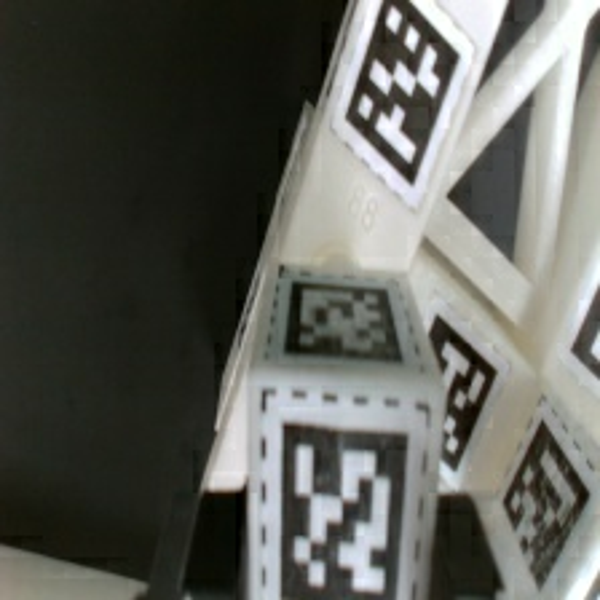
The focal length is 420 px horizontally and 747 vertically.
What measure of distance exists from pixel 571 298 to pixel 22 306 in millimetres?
233

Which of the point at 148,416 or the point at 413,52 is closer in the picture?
the point at 413,52

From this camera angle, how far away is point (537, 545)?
10.7cm

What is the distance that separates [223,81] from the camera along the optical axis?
0.642 feet

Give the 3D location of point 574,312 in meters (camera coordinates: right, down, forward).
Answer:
(0.071, 0.003, 0.112)

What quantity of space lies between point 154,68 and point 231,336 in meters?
0.080

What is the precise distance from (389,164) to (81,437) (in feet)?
0.635

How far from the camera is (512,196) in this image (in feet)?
0.685

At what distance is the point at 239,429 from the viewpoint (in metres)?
0.115

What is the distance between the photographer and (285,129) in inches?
7.86

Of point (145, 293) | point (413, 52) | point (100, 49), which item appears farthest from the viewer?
point (145, 293)

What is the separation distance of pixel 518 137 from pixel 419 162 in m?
0.127

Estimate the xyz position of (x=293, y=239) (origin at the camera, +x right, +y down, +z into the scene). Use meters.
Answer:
(-0.003, -0.008, 0.106)

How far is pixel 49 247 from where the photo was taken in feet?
0.677

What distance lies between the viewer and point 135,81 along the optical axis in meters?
0.195

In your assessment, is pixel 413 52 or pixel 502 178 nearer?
pixel 413 52

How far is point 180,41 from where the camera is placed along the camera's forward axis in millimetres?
192

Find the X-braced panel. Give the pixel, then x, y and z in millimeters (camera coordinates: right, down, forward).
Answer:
(496, 229), at (96, -19, 211)
